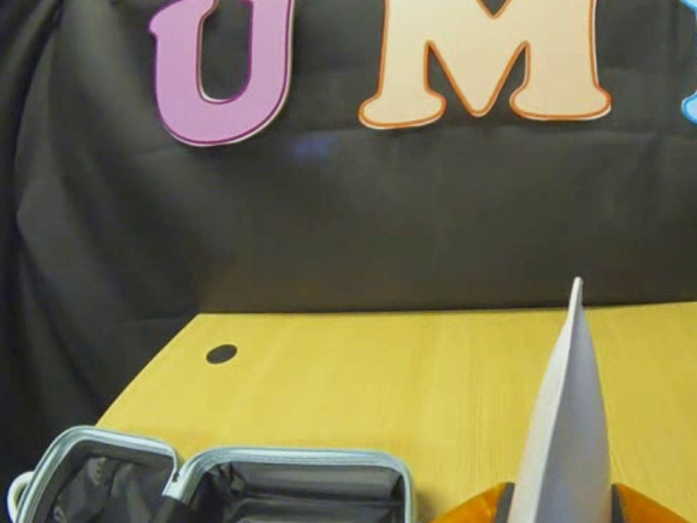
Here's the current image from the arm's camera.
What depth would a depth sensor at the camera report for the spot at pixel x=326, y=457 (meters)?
0.360 m

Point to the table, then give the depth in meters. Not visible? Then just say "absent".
x=455, y=379, 0.544 m

